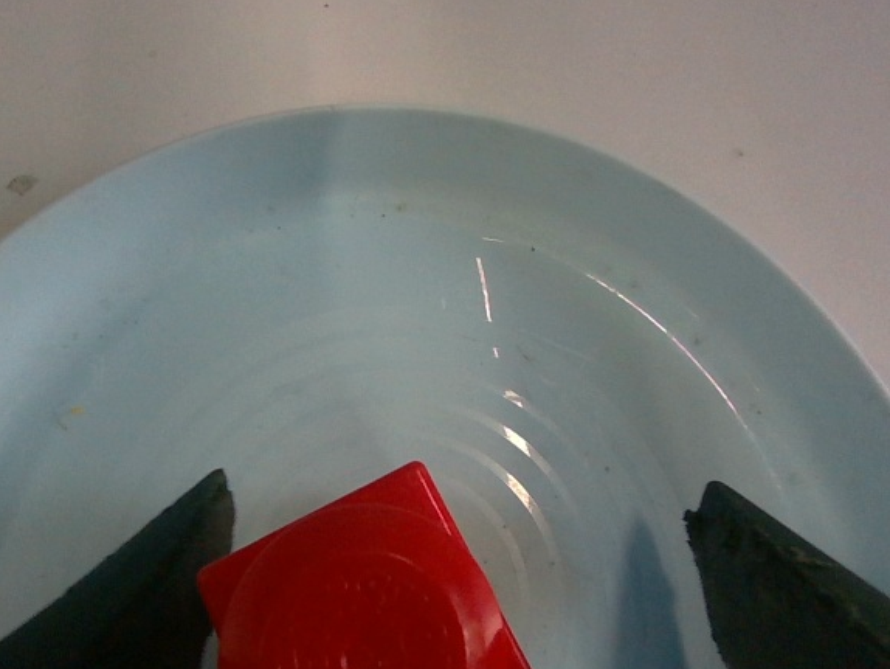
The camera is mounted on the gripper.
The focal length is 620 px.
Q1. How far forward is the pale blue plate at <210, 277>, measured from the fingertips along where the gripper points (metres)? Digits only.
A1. 0.040

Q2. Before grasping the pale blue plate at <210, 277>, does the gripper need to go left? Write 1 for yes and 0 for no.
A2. 1

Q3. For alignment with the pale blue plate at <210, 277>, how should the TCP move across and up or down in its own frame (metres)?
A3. left: 0.049, then up: 0.021

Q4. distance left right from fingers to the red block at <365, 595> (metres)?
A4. left: 0.012

